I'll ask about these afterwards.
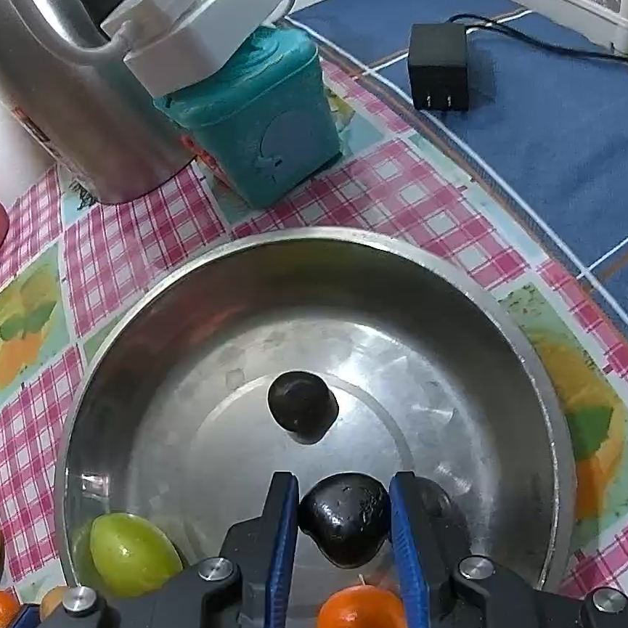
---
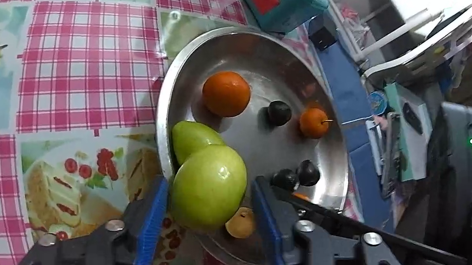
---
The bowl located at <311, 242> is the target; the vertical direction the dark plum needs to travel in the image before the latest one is up.
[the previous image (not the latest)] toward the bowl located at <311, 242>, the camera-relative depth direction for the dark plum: farther
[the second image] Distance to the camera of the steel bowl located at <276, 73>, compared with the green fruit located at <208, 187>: farther.
